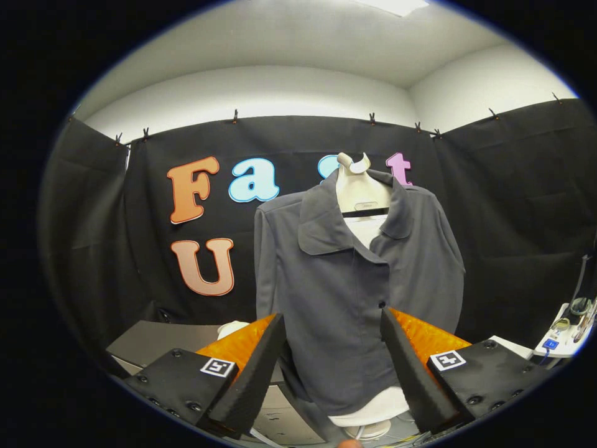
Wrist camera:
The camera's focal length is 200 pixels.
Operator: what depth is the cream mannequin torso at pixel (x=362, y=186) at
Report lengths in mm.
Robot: 383 mm
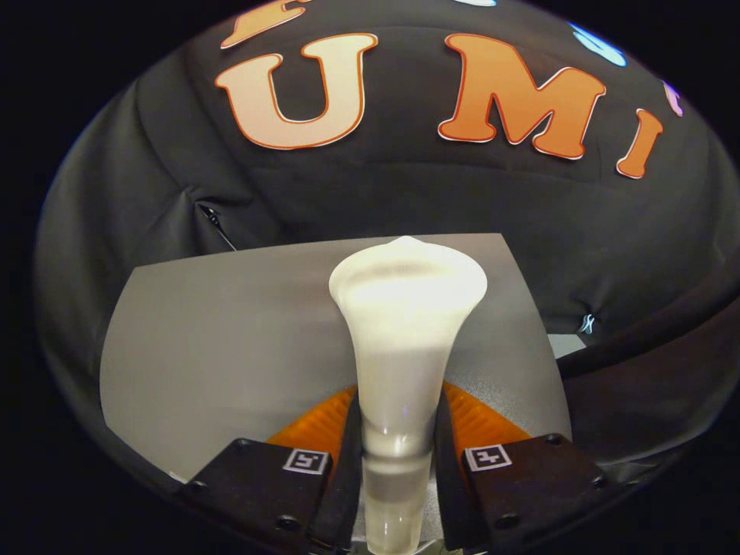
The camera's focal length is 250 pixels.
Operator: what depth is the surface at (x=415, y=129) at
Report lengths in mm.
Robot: 447 mm
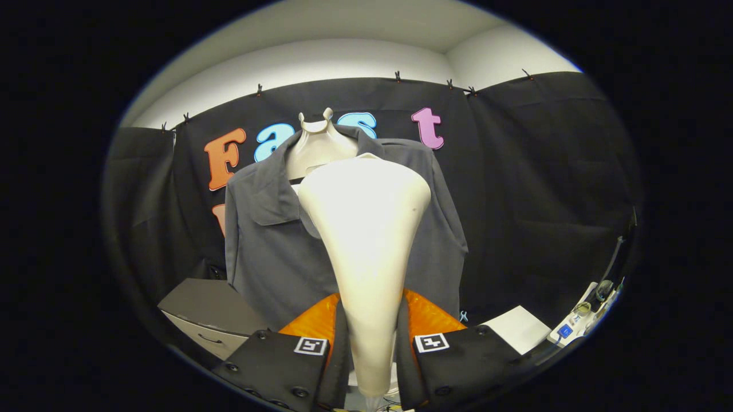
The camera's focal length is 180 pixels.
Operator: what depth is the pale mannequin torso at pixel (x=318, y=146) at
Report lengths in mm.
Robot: 264 mm
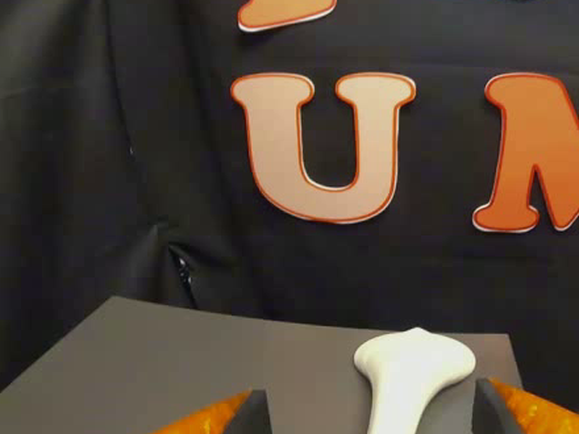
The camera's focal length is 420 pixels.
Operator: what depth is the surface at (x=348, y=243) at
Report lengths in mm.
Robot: 872 mm
